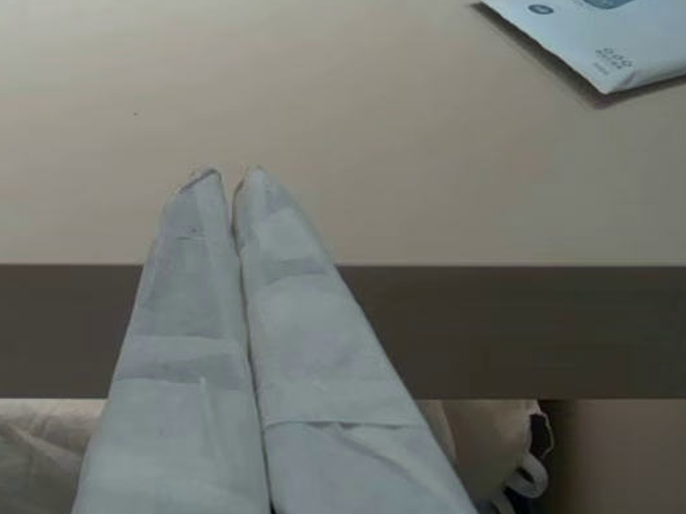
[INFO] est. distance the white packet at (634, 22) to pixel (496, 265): 20 cm.
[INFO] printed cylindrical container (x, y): Can't see any printed cylindrical container.
